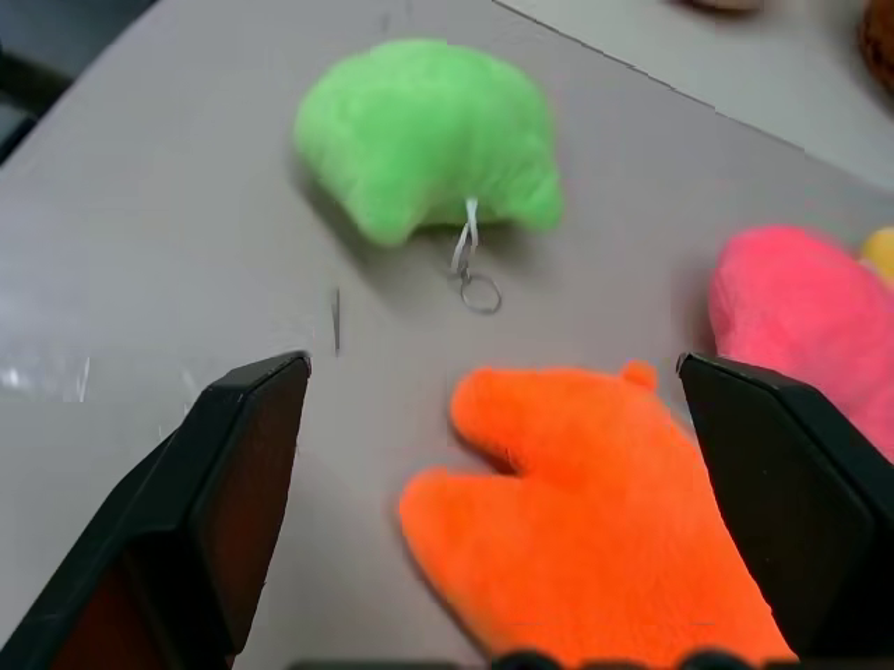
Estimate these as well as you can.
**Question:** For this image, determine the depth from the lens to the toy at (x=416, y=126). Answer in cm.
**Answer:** 18.8 centimetres

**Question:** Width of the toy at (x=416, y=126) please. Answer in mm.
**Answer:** 98 millimetres

